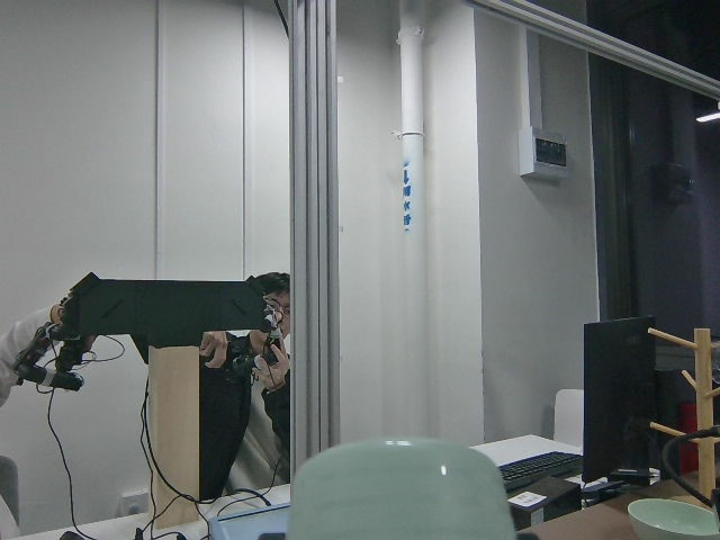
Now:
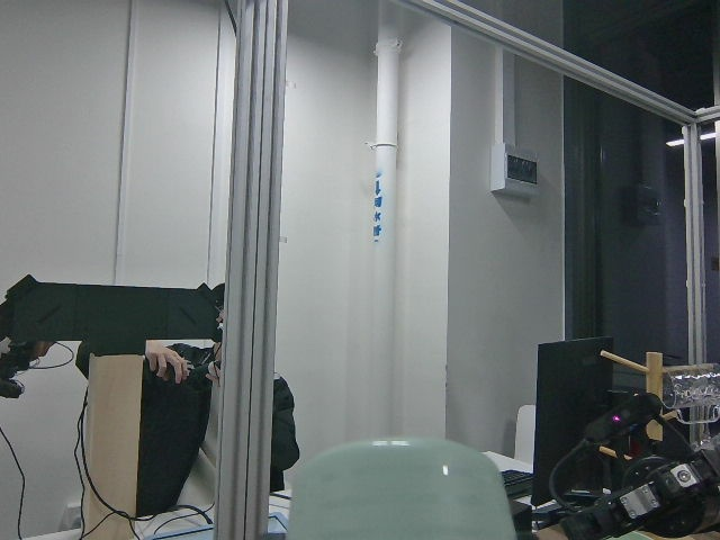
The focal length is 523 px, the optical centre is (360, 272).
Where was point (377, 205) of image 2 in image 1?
[406, 194]
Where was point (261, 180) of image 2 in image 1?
[320, 174]
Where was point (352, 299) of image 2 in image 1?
[384, 289]
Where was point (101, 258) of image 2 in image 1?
[142, 255]
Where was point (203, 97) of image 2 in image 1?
[231, 95]
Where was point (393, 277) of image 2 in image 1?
[424, 265]
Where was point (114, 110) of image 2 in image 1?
[147, 113]
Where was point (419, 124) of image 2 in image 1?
[445, 111]
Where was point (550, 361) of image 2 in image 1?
[595, 341]
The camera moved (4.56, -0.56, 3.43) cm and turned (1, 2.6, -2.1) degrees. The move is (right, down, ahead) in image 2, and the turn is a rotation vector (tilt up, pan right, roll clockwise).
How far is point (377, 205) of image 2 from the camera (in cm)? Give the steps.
Match in image 1: (406, 194)
Lens distortion: small
With the camera's turn undone = (406, 194) rotated by (-1, -2.6, 2.1) degrees = (385, 205)
Shift in x = 385 − 377 = 8 px, too small to triangulate
Estimated depth ≈ 283.9 cm
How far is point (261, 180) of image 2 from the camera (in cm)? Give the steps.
Match in image 1: (320, 174)
Lens distortion: small
With the camera's turn undone = (320, 174) rotated by (-1, -2.6, 2.1) degrees = (300, 181)
Shift in x = 300 − 261 = 39 px
Pixels from centre = 300 − 360 = -60 px
Depth = (focal length × move right − pixels from centre × move ahead) ÷ shift = (523 × 4.56 − (-60) × 3.43) ÷ 39 = (2384.88 − (-205.8)) ÷ 39 = 2590.68 ÷ 39 = 66.4 cm
